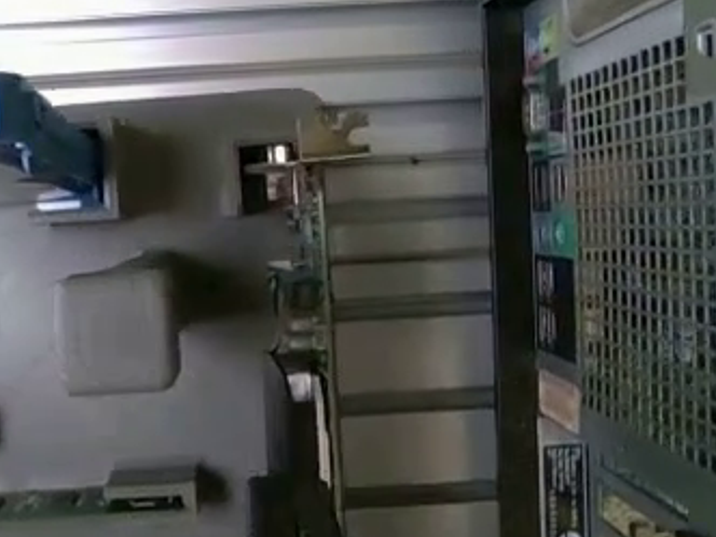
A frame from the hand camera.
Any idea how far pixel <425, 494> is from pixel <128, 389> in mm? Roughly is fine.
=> 194
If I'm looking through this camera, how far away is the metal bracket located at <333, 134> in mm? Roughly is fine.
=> 223
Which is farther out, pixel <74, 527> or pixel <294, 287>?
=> pixel <74, 527>
